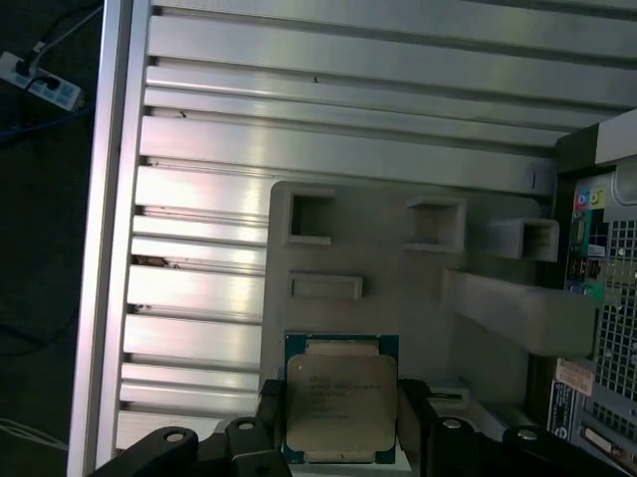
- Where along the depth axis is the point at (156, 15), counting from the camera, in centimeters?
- 31 cm
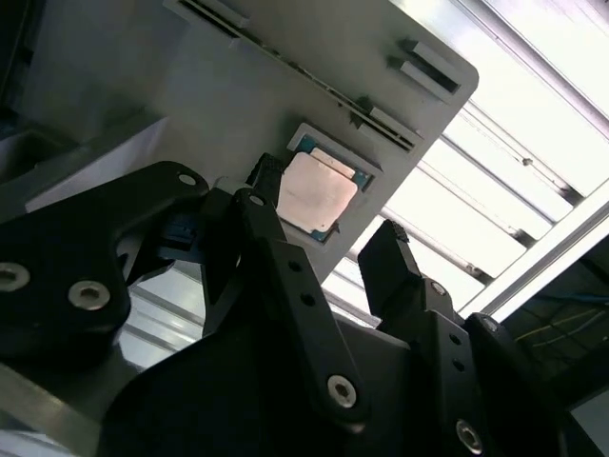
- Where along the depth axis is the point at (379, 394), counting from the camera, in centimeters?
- 8 cm
